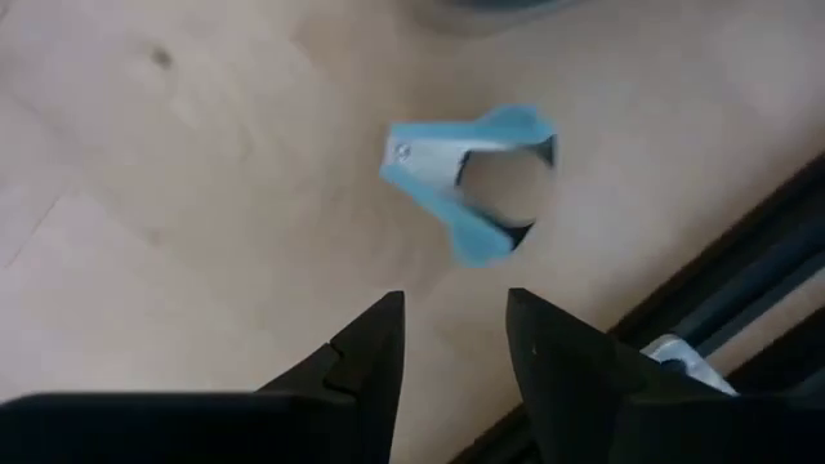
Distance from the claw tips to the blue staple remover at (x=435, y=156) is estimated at 0.053 meters.
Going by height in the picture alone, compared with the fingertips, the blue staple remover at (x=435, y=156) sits higher.
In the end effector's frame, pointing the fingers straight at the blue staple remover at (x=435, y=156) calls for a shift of 0.004 meters to the left and 0.031 meters up.
